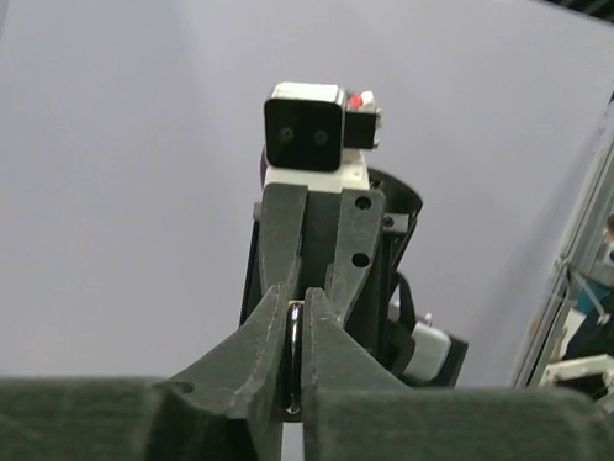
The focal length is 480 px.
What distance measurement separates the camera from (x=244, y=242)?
83.7 centimetres

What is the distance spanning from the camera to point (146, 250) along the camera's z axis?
86.4 cm

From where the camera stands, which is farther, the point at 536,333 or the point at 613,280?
the point at 536,333

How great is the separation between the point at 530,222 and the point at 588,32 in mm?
297

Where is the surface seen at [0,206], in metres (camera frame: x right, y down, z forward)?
(-0.563, -0.044, 0.894)

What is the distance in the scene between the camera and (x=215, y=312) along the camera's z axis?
0.858 meters

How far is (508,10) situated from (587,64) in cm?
14.6

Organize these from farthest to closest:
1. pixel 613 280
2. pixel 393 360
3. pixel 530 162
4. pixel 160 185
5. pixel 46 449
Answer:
pixel 160 185, pixel 530 162, pixel 613 280, pixel 393 360, pixel 46 449

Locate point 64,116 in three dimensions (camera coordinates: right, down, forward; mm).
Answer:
(-425, -200, 856)

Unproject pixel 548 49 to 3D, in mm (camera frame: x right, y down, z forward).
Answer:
(369, -276, 729)

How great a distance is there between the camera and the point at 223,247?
2.766 feet

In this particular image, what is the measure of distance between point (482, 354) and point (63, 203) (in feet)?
2.562

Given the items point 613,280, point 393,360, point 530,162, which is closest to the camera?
point 393,360

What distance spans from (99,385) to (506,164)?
80.4 centimetres

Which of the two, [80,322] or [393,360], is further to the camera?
[80,322]

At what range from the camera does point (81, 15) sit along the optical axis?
0.827 metres

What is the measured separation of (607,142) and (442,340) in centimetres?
41.2

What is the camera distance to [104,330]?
0.891 meters

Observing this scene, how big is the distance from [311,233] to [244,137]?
2.004 ft

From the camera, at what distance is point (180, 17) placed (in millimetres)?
804

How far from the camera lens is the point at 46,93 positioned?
0.855 m

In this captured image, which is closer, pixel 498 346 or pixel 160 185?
pixel 498 346

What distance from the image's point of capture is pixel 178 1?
80.1 centimetres
